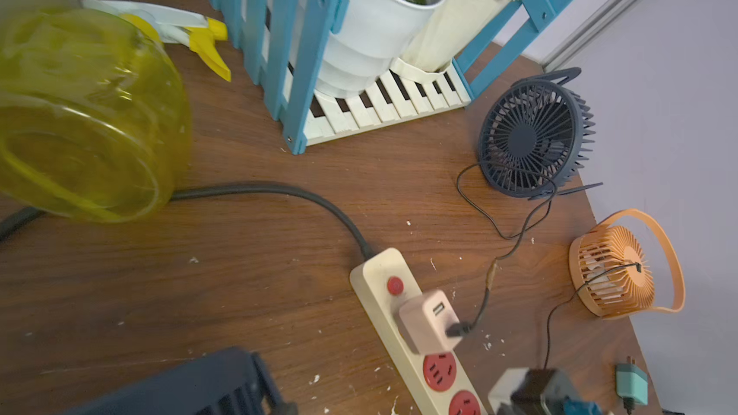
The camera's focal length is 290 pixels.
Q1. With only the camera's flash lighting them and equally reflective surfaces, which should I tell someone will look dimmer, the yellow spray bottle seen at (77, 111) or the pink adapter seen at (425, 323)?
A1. the pink adapter

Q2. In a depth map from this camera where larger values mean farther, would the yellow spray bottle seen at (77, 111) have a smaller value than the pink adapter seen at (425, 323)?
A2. yes

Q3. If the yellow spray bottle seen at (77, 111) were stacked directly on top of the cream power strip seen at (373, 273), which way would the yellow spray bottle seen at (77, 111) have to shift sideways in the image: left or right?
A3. right

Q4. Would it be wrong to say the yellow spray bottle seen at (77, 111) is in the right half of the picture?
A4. yes

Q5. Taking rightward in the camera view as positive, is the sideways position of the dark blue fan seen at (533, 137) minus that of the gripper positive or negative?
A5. positive

